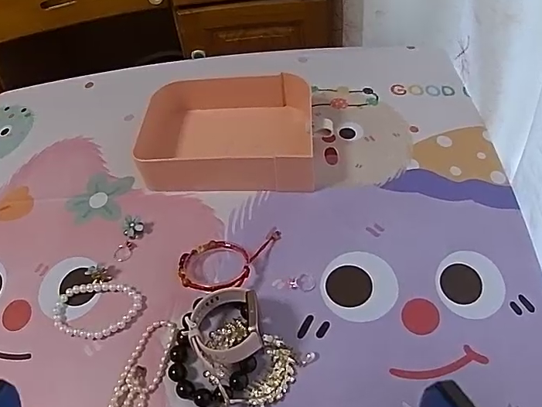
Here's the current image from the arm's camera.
How far into the scene is the shallow rectangular salmon-pink plastic tray, counting from the camera?
about 0.510 m
Would you mind estimating how wide the shallow rectangular salmon-pink plastic tray is?
about 0.184 m
